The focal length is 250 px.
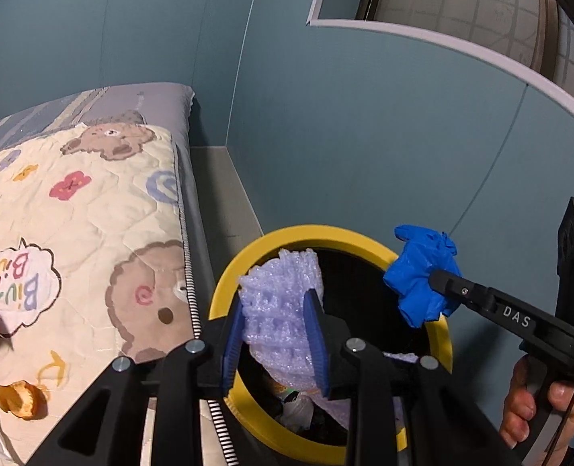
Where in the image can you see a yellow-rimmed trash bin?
[234, 278]

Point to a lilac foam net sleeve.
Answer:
(274, 287)

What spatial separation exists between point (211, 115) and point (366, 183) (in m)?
1.330

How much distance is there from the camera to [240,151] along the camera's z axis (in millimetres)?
1307

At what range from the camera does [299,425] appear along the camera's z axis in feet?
0.914

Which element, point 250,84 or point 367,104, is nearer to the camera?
point 367,104

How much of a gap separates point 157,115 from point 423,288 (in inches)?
33.54

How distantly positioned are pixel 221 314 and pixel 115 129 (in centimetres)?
52.2

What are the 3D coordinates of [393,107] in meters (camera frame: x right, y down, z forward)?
(0.207, -0.242, 0.401)

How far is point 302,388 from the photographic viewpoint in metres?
0.104

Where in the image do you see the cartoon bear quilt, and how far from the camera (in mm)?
(93, 222), 259 mm

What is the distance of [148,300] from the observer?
21.4cm

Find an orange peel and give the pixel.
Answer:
[23, 401]

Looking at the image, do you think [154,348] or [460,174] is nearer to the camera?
[154,348]

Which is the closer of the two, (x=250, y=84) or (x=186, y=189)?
(x=186, y=189)

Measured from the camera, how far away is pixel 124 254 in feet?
0.793

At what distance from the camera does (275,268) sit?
5.18 inches

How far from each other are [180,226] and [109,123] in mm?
420

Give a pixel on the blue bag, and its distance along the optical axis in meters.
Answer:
[419, 270], 0.190 meters

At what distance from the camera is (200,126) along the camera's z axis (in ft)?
4.816

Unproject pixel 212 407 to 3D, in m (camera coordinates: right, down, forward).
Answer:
(-0.061, 0.147, 0.163)

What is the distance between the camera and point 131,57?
0.943 meters
